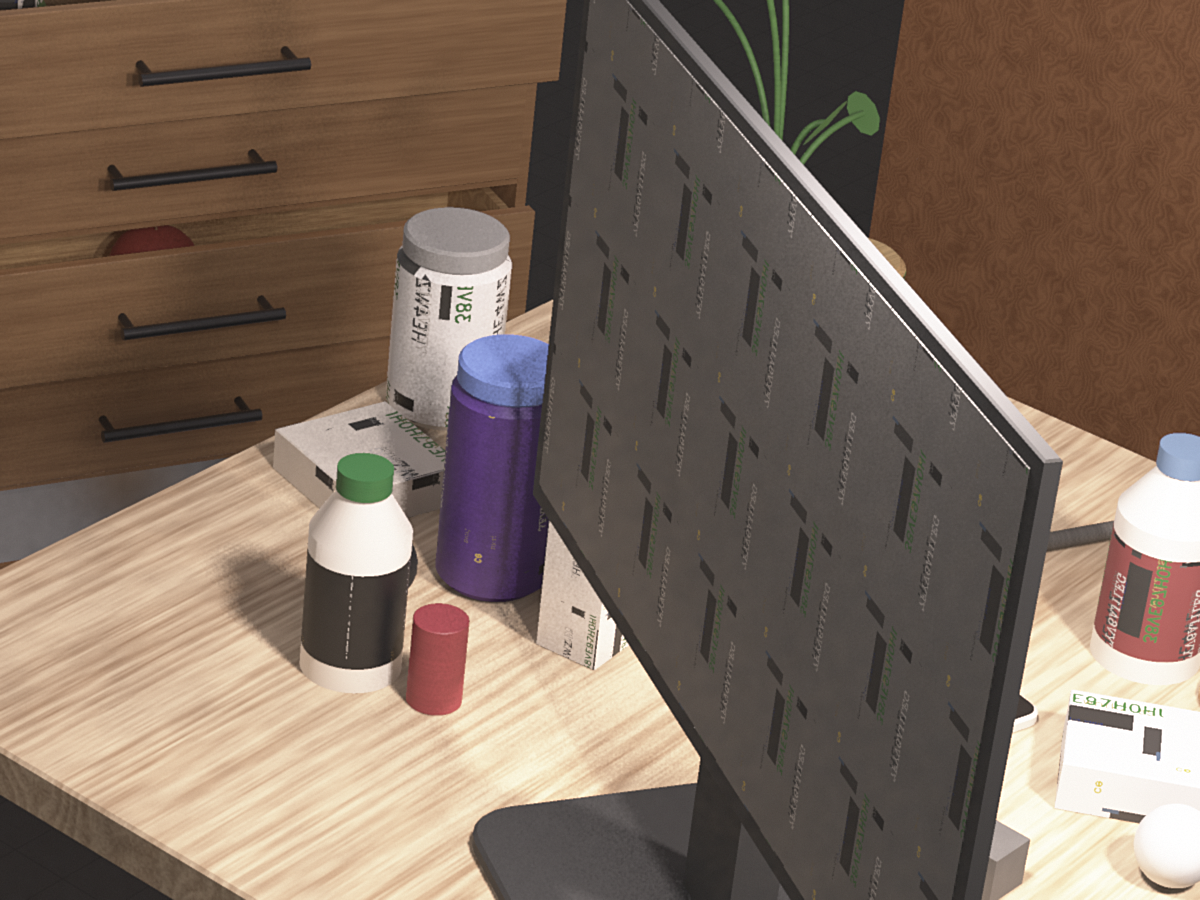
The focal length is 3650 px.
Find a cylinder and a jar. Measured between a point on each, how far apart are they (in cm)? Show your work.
Cylinder: pixel (437, 659), depth ≈ 192.2 cm
Jar: pixel (443, 305), depth ≈ 215.8 cm
Gap across the image ≈ 19.6 cm
Depth gap = 215.8 - 192.2 = 23.6 cm
Straight-line distance = √(gap across the image² + depth gap²) = √(19.6² + 23.6²) = 30.7 cm
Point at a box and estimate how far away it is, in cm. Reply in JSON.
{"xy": [362, 432], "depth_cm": 214.1}
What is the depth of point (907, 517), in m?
1.503
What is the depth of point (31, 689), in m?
1.925
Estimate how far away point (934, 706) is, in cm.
149.4
